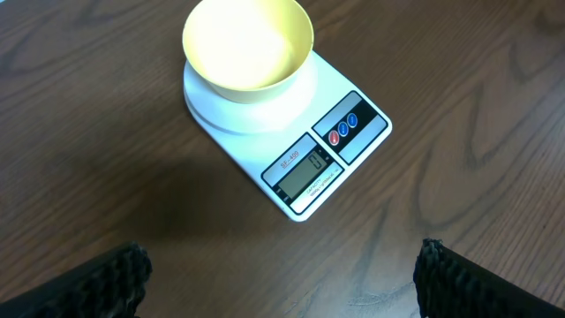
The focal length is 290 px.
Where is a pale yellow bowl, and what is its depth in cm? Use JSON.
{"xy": [248, 36], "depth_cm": 30.6}
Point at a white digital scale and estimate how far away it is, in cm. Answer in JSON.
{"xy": [298, 138], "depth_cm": 29.4}
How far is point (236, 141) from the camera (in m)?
0.291
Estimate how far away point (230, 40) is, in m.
0.304
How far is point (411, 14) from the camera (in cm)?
38.0
